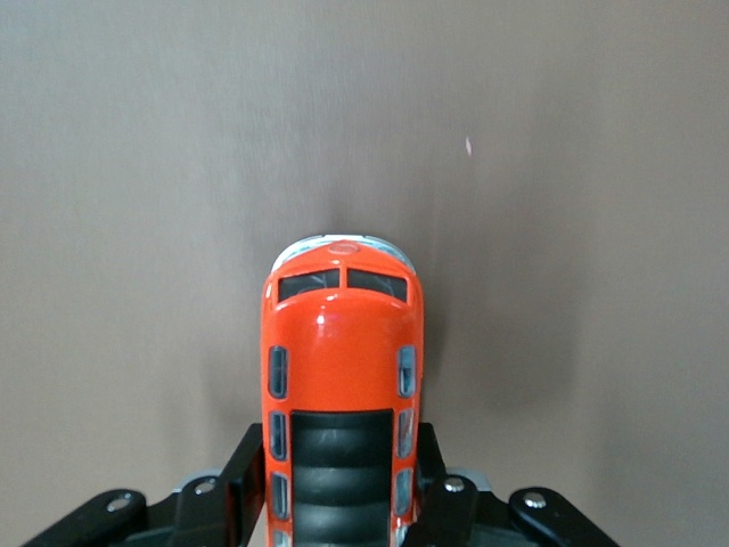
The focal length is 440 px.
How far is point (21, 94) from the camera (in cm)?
14.5
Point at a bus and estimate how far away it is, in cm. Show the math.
Position in the image: (343, 295)
Edge pixels: (262, 390), (419, 390)
Apparent size = 419 - 262 = 157 px
Actual size ≈ 4.4 cm
Depth = focal length · actual size / apparent size = 440 · 4.4 / 157 = 12.3 cm
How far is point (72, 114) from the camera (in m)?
0.147
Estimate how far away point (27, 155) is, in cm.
14.8
